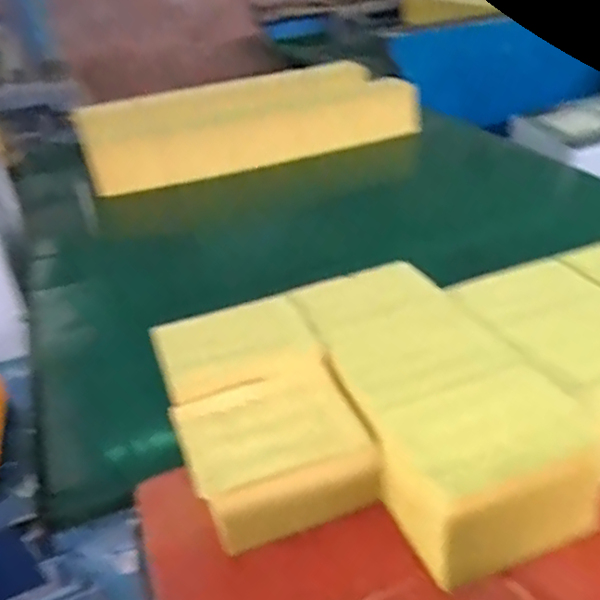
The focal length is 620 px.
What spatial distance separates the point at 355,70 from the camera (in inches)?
60.70

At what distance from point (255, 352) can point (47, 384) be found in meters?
0.336

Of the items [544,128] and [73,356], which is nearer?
[73,356]

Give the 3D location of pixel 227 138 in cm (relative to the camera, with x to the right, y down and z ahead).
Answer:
(-18.1, -40.2, 153.4)

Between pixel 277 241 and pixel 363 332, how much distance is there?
1013 mm

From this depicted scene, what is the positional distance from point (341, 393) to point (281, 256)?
109.5 cm

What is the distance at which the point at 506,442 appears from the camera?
524 mm

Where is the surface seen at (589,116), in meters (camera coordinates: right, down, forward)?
(0.915, -0.581, 1.950)

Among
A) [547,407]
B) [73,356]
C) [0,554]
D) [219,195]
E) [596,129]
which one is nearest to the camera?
[547,407]

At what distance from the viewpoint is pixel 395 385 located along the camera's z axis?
601mm

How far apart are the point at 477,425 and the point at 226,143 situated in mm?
1163

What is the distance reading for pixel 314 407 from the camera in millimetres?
607

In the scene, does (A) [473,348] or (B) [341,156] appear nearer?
(A) [473,348]

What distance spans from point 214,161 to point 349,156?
13.53 inches

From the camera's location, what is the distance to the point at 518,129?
197.7 cm

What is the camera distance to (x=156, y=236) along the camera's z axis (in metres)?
1.469

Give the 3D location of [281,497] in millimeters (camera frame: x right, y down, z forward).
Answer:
(-17, 179, 559)

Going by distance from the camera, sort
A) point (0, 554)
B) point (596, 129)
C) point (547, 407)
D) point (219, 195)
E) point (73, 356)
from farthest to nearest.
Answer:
point (596, 129) → point (219, 195) → point (73, 356) → point (0, 554) → point (547, 407)

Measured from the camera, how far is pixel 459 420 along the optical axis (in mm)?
554

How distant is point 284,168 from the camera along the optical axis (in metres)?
1.541

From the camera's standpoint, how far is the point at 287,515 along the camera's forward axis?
572 millimetres

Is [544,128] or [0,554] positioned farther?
[544,128]

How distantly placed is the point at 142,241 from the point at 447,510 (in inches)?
44.47
